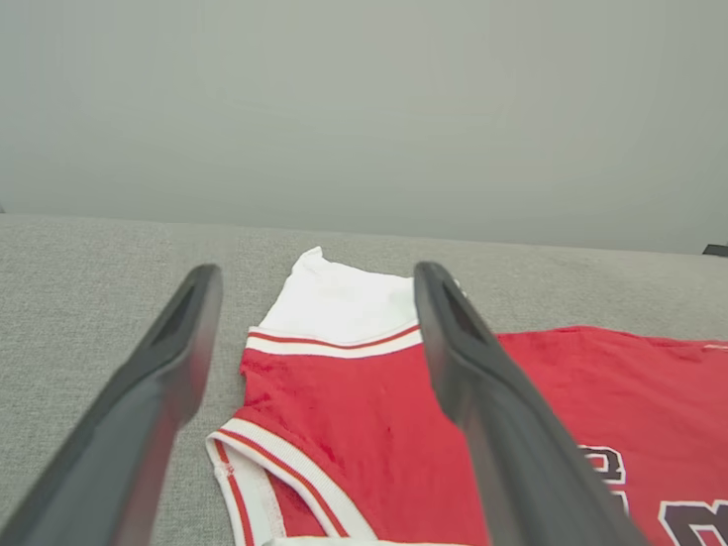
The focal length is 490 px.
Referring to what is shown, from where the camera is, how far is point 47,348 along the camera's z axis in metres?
0.248

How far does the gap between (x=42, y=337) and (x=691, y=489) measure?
14.15 inches

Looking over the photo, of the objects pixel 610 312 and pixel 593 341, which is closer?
pixel 593 341

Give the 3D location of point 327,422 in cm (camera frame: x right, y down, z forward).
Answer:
(-1.9, 7.6, 24.9)

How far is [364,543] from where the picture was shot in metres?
0.202

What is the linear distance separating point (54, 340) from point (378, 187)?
1.564 feet

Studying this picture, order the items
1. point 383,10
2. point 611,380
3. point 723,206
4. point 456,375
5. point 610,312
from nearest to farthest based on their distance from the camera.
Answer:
point 456,375 → point 611,380 → point 610,312 → point 383,10 → point 723,206

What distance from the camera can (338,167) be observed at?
63.3 centimetres

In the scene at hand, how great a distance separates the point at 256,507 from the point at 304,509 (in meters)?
0.021

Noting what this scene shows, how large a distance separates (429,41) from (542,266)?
0.960ft

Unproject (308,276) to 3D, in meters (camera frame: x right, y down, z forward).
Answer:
(-0.040, 0.002, 0.348)

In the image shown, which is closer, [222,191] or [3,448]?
[3,448]

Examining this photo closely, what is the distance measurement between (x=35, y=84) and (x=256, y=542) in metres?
0.562

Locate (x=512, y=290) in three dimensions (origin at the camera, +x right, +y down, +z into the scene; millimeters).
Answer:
(119, 13, 414)

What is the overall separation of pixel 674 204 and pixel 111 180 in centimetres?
80.2

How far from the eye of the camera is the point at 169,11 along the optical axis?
0.490 m

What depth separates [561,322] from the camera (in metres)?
0.385

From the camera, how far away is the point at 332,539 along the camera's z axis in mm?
200

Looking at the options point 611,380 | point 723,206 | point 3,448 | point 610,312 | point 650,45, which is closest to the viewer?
point 3,448

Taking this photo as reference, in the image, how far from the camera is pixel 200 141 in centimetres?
57.8

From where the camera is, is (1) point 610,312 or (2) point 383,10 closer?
(1) point 610,312

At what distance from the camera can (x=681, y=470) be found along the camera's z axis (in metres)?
0.284

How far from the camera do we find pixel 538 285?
432mm
